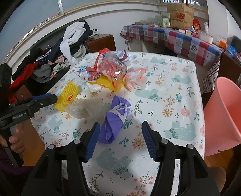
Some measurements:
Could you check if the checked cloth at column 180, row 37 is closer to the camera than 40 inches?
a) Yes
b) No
a)
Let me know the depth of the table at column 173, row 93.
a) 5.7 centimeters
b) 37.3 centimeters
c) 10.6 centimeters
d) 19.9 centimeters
d)
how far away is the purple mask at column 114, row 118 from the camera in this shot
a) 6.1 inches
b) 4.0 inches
a)
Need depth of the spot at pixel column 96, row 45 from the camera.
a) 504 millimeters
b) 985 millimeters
a)
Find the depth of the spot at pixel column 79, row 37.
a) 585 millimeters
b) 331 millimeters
a)
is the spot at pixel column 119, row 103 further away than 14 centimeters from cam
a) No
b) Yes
b)
